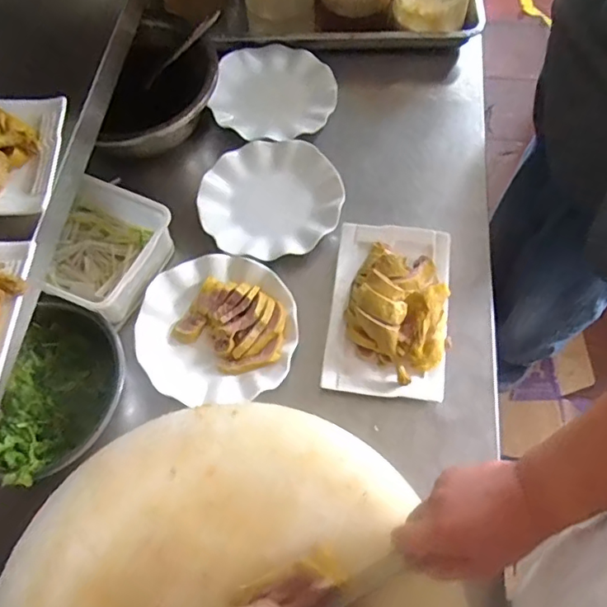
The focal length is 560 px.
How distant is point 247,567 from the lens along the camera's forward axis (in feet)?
1.81

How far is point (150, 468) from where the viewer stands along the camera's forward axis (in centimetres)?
60.7

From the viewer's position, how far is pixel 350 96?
918 mm

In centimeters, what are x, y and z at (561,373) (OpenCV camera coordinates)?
(64.4, 17.4, 139.1)

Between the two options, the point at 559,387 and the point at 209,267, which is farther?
the point at 559,387

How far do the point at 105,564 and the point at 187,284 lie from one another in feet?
1.15

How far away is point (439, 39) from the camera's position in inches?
36.83

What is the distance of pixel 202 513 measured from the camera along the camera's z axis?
58.4cm

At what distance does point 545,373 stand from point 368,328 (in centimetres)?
88.7

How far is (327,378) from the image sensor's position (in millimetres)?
699

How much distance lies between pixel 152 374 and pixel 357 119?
520mm

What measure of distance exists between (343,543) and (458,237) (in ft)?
1.47

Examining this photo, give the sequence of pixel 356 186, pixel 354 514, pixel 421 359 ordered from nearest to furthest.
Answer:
pixel 354 514
pixel 421 359
pixel 356 186

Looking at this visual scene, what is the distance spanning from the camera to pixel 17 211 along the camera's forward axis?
0.56 meters

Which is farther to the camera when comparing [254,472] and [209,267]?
[209,267]

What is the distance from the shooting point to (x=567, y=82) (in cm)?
75.7

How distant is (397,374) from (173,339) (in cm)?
29.3

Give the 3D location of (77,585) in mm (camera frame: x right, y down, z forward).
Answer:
(-219, 274, 539)

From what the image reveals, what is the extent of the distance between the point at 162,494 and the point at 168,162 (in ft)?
1.70

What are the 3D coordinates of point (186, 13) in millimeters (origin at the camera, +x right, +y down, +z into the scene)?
(-204, -508, 974)

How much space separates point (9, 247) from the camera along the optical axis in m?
0.53

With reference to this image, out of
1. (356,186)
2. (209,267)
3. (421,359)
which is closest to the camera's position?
(421,359)
